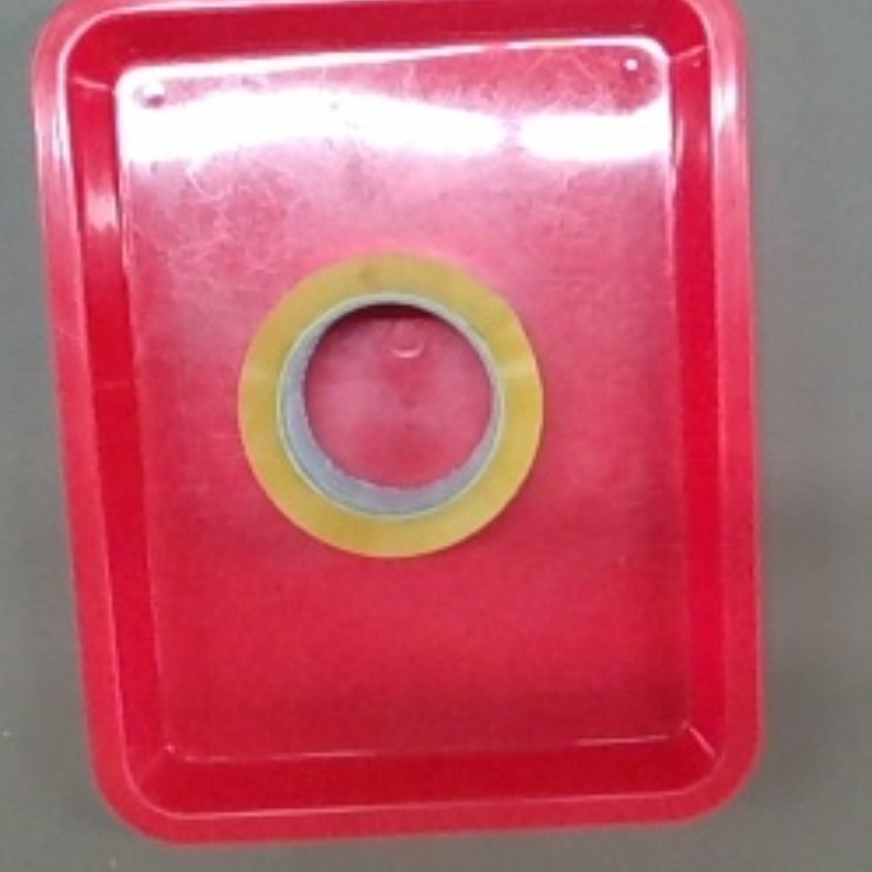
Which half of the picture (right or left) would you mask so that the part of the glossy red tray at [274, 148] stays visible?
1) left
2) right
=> 2
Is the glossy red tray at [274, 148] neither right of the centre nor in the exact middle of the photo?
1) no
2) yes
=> 2
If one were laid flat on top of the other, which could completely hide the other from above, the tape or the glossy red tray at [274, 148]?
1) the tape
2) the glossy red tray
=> 2
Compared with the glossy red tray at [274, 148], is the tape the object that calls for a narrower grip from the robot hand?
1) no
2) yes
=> 2
